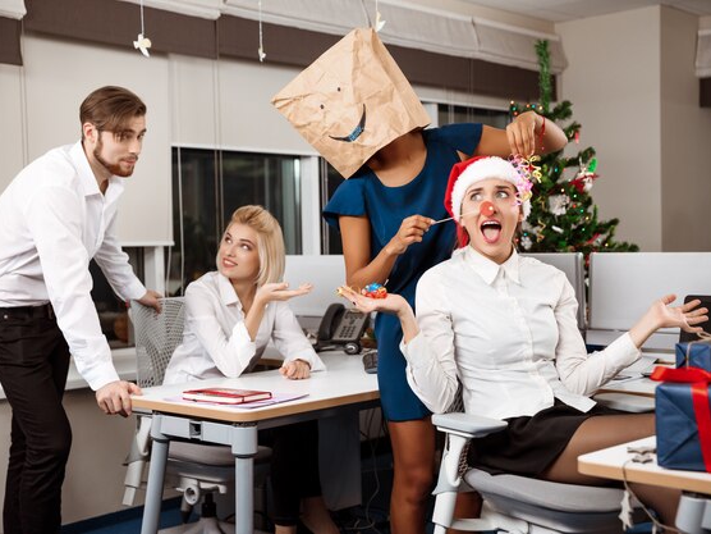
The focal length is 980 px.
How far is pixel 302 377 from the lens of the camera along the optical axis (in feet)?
10.4

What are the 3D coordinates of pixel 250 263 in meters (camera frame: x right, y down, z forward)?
(-0.36, -0.01, 3.37)

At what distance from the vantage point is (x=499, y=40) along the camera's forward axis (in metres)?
6.19

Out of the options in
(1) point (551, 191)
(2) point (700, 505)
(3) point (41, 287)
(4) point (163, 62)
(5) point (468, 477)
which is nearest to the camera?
(2) point (700, 505)

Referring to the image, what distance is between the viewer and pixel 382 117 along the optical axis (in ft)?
8.39

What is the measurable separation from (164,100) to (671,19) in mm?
3777

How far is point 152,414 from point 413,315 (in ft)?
2.74

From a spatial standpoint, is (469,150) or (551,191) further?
(551,191)

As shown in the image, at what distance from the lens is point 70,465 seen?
3.90m

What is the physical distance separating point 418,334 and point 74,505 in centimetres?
215

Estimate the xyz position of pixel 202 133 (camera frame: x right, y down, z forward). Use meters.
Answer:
(-0.71, -0.62, 4.54)

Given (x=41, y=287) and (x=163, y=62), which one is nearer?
(x=41, y=287)

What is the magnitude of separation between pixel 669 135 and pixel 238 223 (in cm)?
414

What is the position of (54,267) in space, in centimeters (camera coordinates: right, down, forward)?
(-82, 0, 267)

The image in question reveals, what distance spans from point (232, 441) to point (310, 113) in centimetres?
89

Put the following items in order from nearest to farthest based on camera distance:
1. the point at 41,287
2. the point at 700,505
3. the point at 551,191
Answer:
the point at 700,505
the point at 41,287
the point at 551,191

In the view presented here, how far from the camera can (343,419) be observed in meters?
3.65

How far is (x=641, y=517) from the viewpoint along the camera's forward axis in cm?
207

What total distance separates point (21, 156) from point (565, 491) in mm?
2573

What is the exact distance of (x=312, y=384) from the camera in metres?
3.01

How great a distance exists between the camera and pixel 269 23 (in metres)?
4.77

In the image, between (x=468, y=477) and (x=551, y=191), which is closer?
(x=468, y=477)

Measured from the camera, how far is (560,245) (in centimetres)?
564
